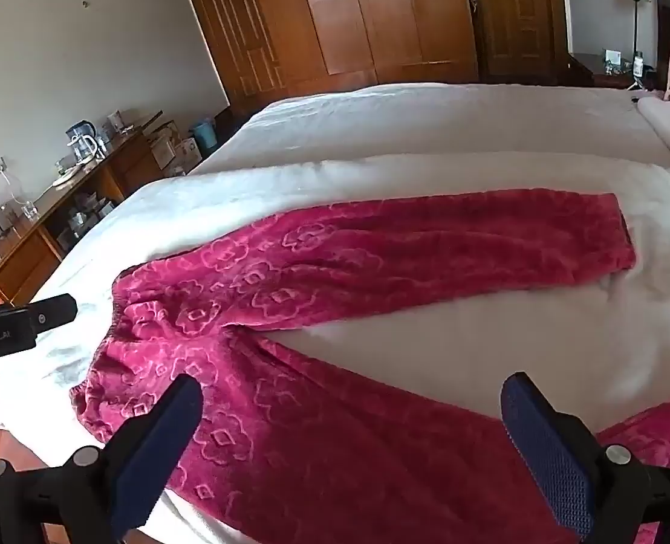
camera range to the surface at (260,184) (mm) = 791
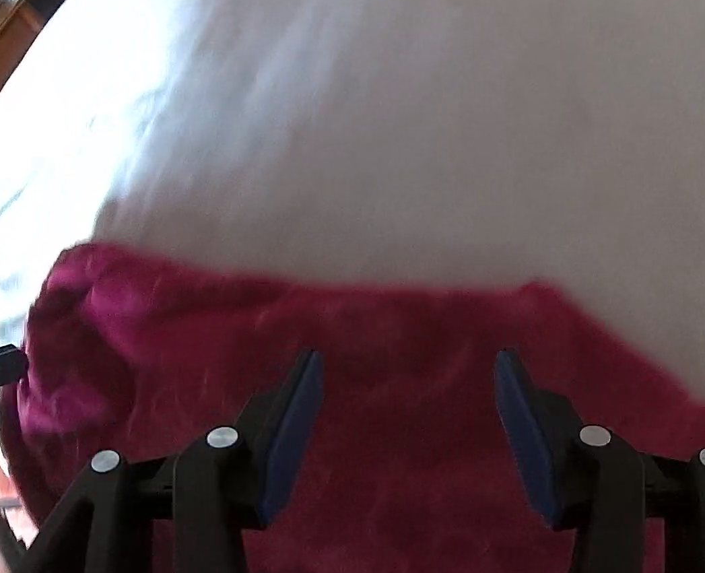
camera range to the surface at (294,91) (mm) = 238
